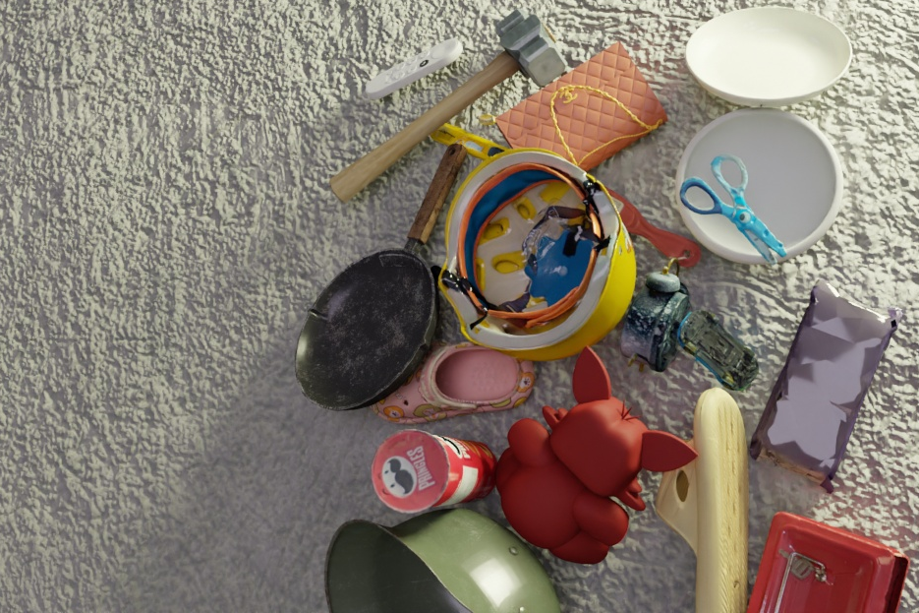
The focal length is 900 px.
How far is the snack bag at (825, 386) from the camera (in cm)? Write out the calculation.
Opposite edges: (856, 303), (791, 469)
Real span across the line of sight ≈ 18.5 cm
Apparent span = √((856 − 791)² + (469 − 303)²) = 178 px
Depth = focal length × real span ÷ apparent span = 900 × 18.5 ÷ 178 = 93.5 cm
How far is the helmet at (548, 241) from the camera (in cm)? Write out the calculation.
Opposite edges: (536, 148), (536, 360)
Real span across the line of sight ≈ 23.2 cm
Apparent span = 360 − 148 = 212 px
Depth = focal length × real span ÷ apparent span = 900 × 23.2 ÷ 212 = 98.5 cm
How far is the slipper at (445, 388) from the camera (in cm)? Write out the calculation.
Opposite edges: (373, 406), (534, 381)
Real span across the line of sight ≈ 18.2 cm
Apparent span = √((534 − 373)² + (406 − 381)²) = 163 px
Depth = focal length × real span ÷ apparent span = 900 × 18.2 ÷ 163 = 100.5 cm
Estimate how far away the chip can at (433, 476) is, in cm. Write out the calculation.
Opposite edges: (371, 471), (494, 471)
Real span across the line of sight ≈ 12.4 cm
Apparent span = 494 − 371 = 123 px
Depth = focal length × real span ÷ apparent span = 900 × 12.4 ÷ 123 = 90.7 cm
